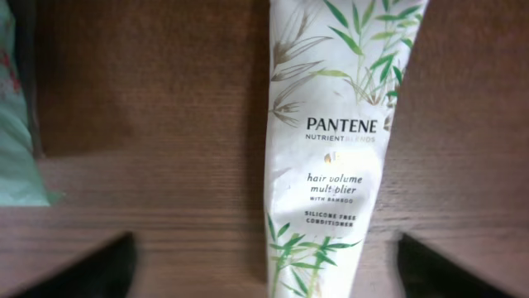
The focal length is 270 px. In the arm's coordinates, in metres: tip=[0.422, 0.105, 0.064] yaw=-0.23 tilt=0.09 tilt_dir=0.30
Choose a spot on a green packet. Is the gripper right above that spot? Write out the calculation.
Green packet: pixel (22, 190)
Where the gripper would land: (253, 159)
Gap right in the picture ~ -0.113 m
Gap up in the picture ~ -0.001 m
Picture right, in the arm's axes = (cos(yaw), sin(yaw)) = (cos(-0.23), sin(-0.23)) = (0.974, -0.228)
Picture up, in the arm's axes = (-sin(yaw), cos(yaw)) = (0.228, 0.974)
Move = gap right * picture right + gap up * picture up = -0.113 * (0.974, -0.228) + (-0.001) * (0.228, 0.974) = (-0.110, 0.025) m
Target = tip + move = (0.422, 0.105) + (-0.110, 0.025) = (0.312, 0.130) m
Distance to move = sqrt((-0.110)**2 + 0.025**2) = 0.113 m
Lined up (within 0.02 m)? 0.113 >= 0.02, so no
